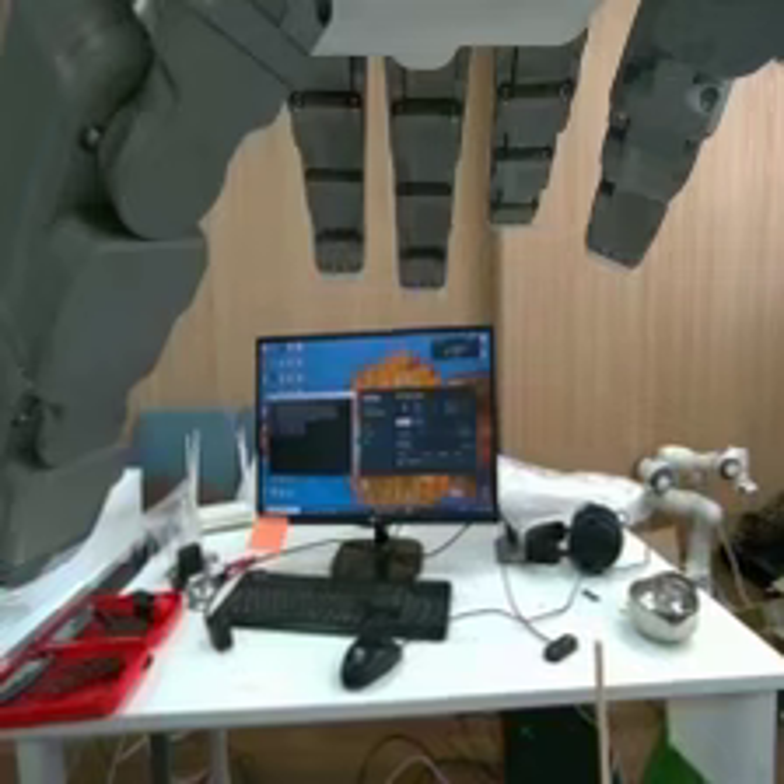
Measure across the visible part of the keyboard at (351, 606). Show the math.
Physical span ~ 44.0 cm
Edge pixels: (226, 599), (449, 612)
Span in pixels = sqrt((449 - 226)**2 + (612 - 599)**2) = 223 px
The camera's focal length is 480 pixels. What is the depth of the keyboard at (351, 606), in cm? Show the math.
Depth = focal length * physical span / span in pixels = 480 * 44.0 / 223 = 94.7 cm
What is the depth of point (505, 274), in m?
2.577
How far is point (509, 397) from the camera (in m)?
2.612
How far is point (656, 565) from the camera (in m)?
1.037
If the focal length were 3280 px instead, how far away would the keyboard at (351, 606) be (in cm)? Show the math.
Depth = focal length * physical span / span in pixels = 3280 * 44.0 / 223 = 647.2 cm
